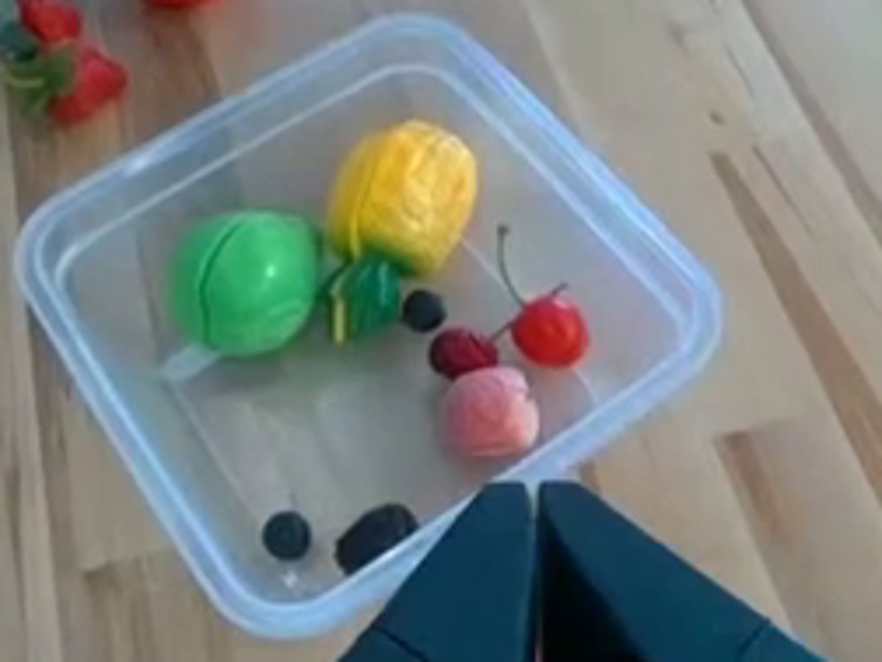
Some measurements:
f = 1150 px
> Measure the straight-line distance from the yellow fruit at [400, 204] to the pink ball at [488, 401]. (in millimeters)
74
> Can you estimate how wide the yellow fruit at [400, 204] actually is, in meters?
0.049
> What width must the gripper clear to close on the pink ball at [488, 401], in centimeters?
3.1
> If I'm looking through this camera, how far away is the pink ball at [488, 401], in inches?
14.7
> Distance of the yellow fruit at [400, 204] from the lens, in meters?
0.391
